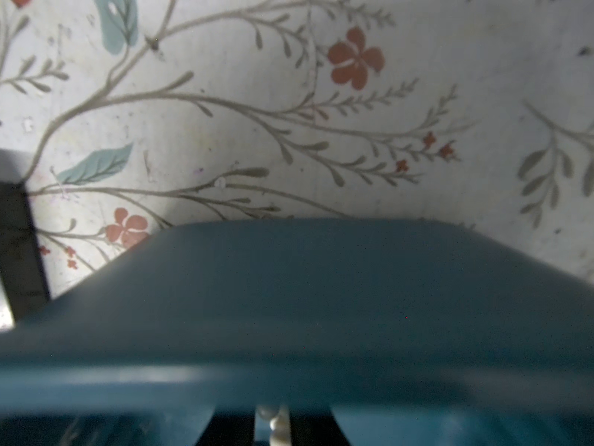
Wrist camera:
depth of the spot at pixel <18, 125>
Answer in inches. around 2.7 in
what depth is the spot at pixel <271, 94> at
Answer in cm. around 7.3 cm
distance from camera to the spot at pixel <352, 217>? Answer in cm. around 8.8 cm
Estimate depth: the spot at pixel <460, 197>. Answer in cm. around 8.7 cm
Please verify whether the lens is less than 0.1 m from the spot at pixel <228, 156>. yes
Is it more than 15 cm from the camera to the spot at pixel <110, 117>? no
